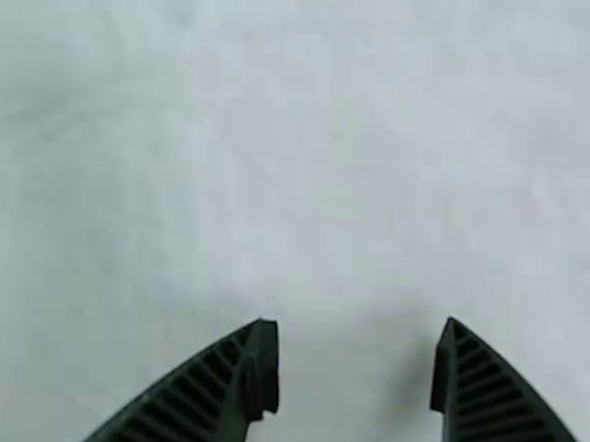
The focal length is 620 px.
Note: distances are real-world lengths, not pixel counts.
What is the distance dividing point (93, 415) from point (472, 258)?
0.104m

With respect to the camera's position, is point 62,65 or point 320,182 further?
point 62,65

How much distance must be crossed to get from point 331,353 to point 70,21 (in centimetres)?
11.6

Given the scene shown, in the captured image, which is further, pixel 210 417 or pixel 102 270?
pixel 102 270

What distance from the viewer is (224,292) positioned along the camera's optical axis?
154 mm

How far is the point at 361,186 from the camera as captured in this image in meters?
0.147

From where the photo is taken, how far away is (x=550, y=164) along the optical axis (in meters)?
0.135

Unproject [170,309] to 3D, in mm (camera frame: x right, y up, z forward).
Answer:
(-32, -22, 158)

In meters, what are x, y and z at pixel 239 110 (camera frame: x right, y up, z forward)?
(-0.014, 0.028, 0.159)

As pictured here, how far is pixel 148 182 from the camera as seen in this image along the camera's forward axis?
16.4 centimetres

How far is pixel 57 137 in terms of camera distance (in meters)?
0.174

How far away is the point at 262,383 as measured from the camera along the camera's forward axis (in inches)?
4.82

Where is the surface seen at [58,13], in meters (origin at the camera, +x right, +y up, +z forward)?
(-0.066, 0.058, 0.179)

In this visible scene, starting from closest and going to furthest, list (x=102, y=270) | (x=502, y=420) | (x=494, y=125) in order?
(x=502, y=420) → (x=494, y=125) → (x=102, y=270)

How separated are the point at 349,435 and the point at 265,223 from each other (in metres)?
0.054

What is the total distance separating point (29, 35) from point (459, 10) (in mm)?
119

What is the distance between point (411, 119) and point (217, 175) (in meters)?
0.050

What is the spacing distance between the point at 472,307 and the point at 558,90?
51 mm

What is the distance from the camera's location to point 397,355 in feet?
0.457

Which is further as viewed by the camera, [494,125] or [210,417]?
[494,125]

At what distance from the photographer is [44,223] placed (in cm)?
17.2

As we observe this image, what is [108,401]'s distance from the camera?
0.160m

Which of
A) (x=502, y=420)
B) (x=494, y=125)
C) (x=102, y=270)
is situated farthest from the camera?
(x=102, y=270)
